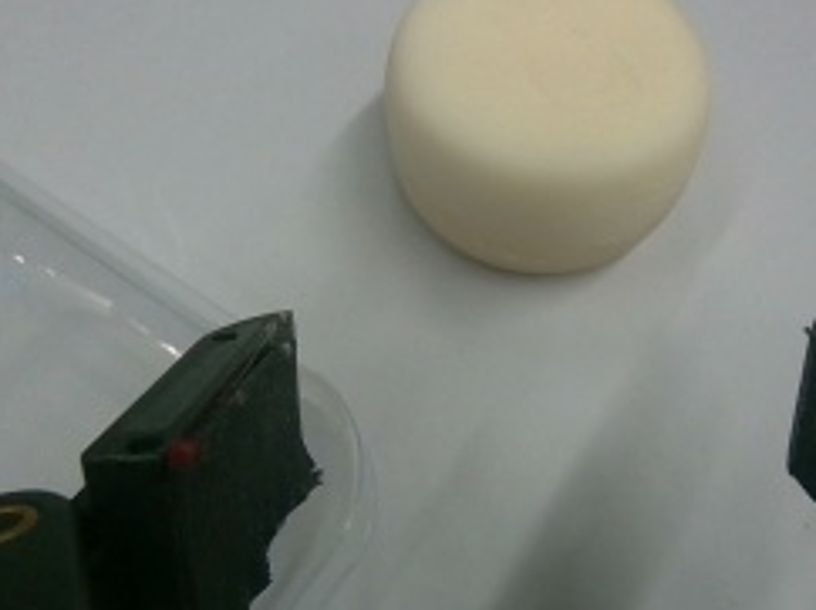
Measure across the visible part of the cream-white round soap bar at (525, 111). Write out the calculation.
Physical size ≈ 6.1 cm
Endpoints: (386, 111), (706, 111)
Size in the image = 706 - 386 = 320 px
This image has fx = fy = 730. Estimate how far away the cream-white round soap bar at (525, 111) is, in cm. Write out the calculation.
Depth = focal length × physical size / size in the image = 730 × 6.1 / 320 = 13.9 cm
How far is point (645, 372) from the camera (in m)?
0.152
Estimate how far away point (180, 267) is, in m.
0.158
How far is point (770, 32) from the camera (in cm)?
19.4
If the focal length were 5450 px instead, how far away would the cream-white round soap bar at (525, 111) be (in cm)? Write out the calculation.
Depth = focal length × physical size / size in the image = 5450 × 6.1 / 320 = 103.9 cm
